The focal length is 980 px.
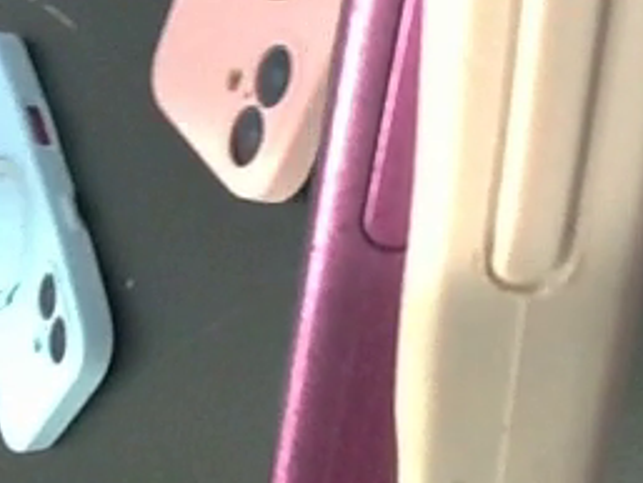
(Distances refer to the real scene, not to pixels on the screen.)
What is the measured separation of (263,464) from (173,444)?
46mm

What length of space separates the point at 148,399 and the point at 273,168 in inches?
4.13

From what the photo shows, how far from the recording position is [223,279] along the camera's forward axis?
0.293 meters

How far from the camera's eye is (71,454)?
0.360 metres

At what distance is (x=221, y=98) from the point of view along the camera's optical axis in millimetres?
274

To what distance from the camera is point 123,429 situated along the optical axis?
0.334 meters

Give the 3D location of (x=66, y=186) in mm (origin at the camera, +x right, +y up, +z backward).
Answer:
(-87, 19, -363)

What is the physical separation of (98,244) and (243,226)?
0.274ft

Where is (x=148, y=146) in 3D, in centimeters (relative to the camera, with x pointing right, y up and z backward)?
(-5.3, 3.0, -32.8)

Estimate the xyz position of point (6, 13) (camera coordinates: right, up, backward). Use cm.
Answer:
(-12.2, 9.0, -41.7)

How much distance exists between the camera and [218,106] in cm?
27.5

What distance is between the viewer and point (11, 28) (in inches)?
16.21

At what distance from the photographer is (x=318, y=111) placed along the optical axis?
0.813 ft

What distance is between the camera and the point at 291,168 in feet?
0.837

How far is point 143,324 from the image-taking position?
326mm
